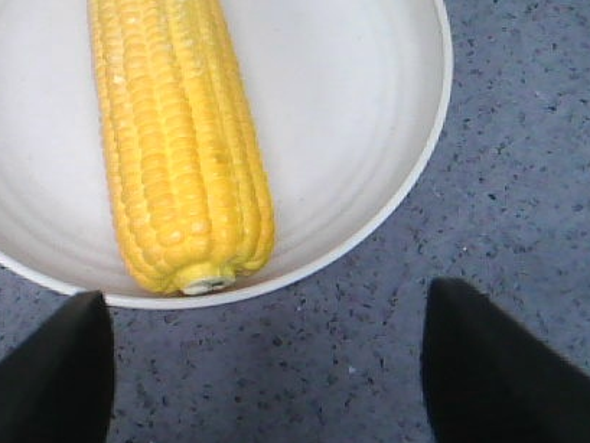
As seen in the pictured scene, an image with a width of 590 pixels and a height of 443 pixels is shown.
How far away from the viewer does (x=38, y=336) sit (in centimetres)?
9.9

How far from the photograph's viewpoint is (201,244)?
0.198 m

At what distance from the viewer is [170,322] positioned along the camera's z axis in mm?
240

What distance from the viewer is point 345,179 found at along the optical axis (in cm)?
25.5

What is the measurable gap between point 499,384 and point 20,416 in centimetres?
5.6

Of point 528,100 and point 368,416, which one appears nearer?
point 368,416

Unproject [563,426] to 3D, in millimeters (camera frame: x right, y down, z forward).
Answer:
(28, 21, 78)

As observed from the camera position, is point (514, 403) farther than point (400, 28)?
No

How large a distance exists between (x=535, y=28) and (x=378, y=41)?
68mm

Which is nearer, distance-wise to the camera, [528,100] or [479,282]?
[479,282]

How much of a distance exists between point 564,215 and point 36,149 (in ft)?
0.629

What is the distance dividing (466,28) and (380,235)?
0.098 meters

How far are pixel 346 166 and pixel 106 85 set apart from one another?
90 millimetres

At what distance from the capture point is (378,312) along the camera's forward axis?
0.804ft

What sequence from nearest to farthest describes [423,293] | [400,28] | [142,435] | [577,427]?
1. [577,427]
2. [142,435]
3. [423,293]
4. [400,28]

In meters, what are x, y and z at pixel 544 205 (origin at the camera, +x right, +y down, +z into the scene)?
(0.090, -0.006, 0.262)

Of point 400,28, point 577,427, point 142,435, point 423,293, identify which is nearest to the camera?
point 577,427

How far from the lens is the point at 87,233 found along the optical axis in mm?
241

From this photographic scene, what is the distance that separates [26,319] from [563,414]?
19.6cm

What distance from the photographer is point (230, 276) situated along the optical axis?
0.209 metres

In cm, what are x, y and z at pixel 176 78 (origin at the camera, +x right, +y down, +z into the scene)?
(-3.6, -4.4, 21.4)

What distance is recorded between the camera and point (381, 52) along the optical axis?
271mm

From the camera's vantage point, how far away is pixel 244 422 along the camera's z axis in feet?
0.758
